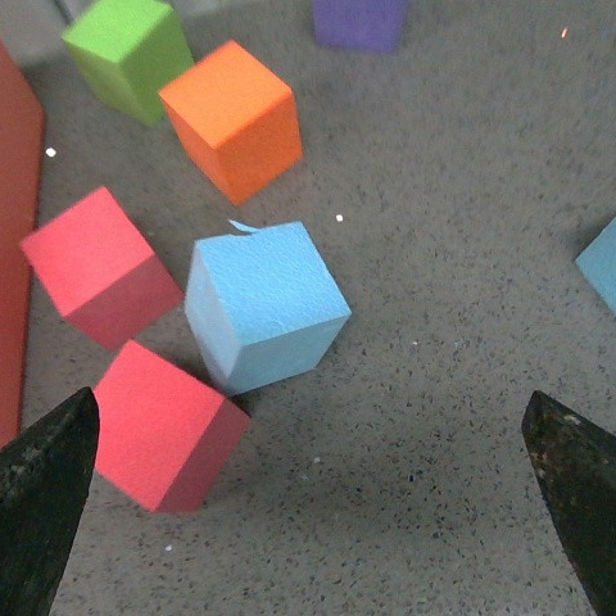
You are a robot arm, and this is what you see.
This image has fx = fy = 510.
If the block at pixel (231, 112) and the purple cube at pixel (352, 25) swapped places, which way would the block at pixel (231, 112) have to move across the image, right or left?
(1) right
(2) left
(1) right
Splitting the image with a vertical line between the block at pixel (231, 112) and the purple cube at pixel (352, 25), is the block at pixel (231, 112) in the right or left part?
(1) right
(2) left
(2) left
